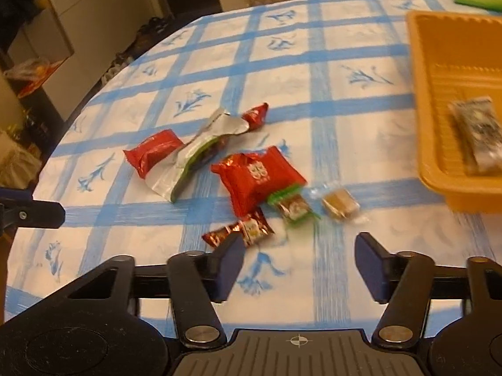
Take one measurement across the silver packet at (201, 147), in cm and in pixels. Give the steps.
Physical size: about 11.1 cm
Endpoints: (155, 192), (234, 116)
Size in pixels = sqrt((234 - 155)^2 + (192 - 116)^2) = 110 px
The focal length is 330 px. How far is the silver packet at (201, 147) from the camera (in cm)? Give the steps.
Distance = focal length * physical size / size in pixels = 330 * 11.1 / 110 = 33.3 cm
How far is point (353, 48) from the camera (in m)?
0.44
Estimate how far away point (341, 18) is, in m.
0.52
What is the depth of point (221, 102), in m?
0.40
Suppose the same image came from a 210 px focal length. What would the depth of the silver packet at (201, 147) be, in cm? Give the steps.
Distance = focal length * physical size / size in pixels = 210 * 11.1 / 110 = 21.2 cm
